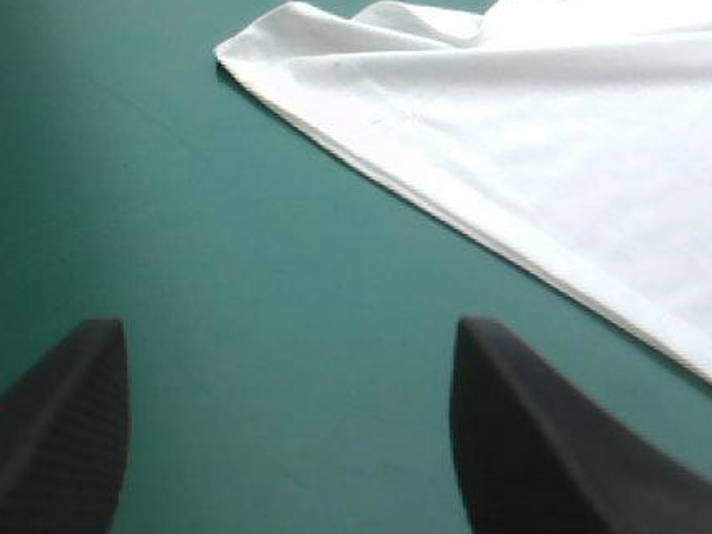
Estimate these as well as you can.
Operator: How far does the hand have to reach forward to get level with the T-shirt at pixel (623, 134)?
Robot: 34.4cm
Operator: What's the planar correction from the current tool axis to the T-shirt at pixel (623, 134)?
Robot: 19.6cm right / 8.1cm down
